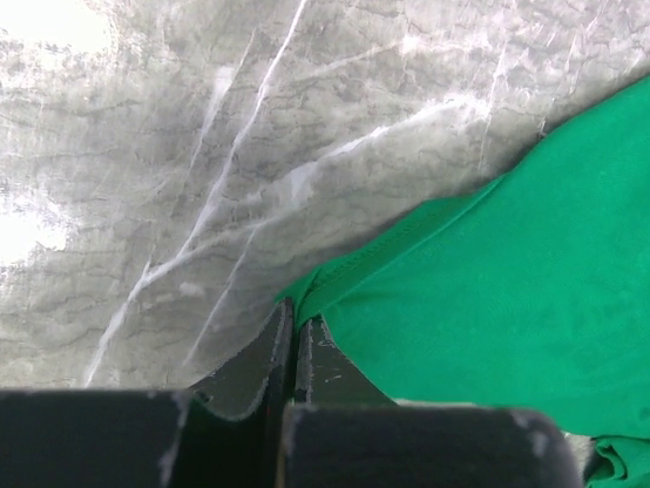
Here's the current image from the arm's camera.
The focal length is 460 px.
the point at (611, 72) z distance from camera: 8.8 inches.
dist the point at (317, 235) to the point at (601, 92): 6.3 inches.
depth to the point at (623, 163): 8.9 inches.
